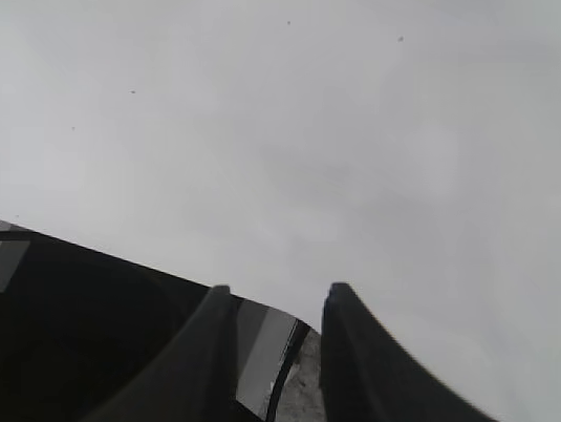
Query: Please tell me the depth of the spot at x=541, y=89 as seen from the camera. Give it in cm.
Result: That's 17.6 cm.
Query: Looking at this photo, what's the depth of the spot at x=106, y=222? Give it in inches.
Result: 9.4 in or so.
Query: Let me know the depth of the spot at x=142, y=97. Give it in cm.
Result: It's roughly 20.3 cm from the lens.
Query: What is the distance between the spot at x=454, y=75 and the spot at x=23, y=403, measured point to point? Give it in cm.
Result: It comes to 40.4 cm.
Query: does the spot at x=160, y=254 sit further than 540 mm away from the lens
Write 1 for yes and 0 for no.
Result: 0
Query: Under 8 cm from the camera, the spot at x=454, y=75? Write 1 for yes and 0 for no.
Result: 0
